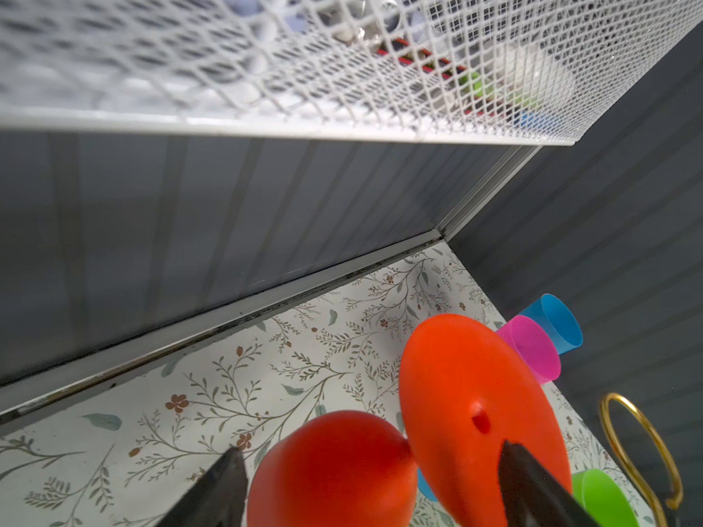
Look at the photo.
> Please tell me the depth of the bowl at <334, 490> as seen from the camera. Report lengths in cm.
14.3 centimetres.
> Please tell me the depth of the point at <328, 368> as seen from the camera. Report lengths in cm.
44.5 centimetres.
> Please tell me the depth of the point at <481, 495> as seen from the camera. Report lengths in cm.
9.5 centimetres.
